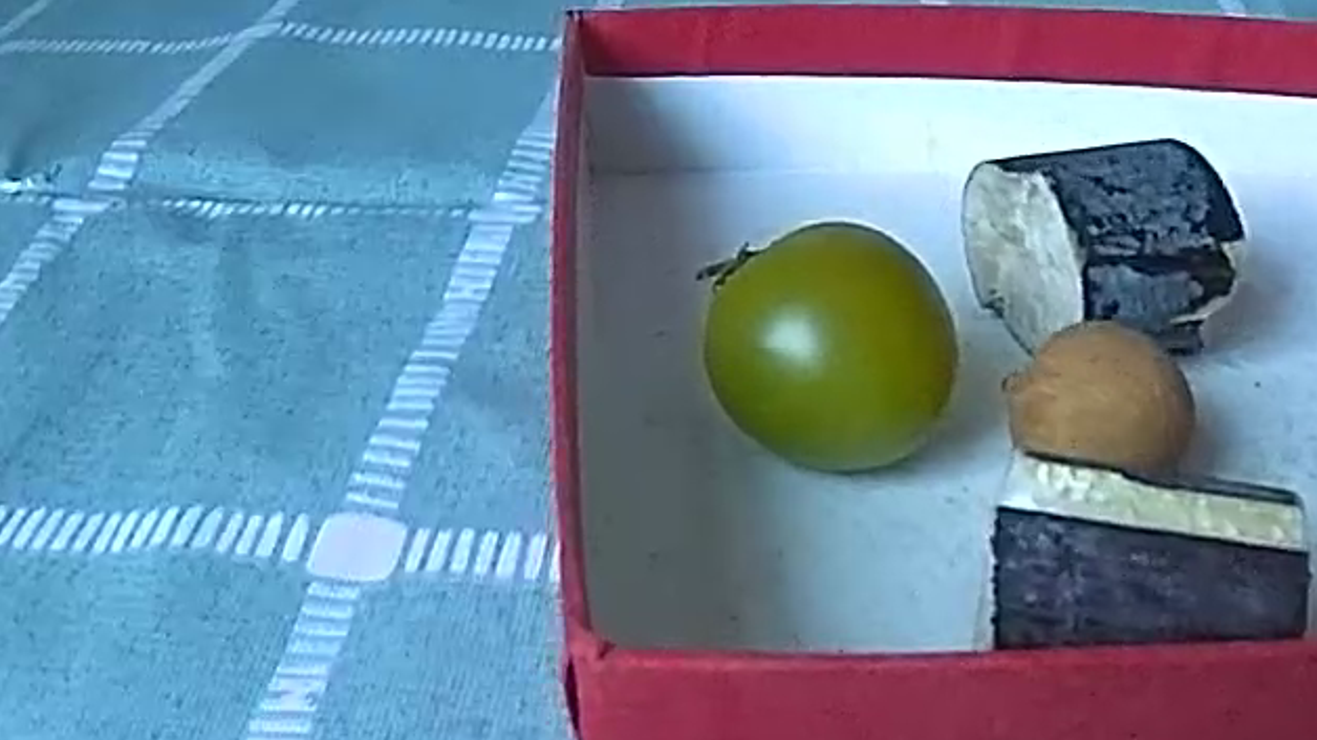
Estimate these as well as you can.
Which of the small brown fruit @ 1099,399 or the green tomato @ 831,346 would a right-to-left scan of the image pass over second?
The green tomato

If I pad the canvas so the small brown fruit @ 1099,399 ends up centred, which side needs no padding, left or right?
Left

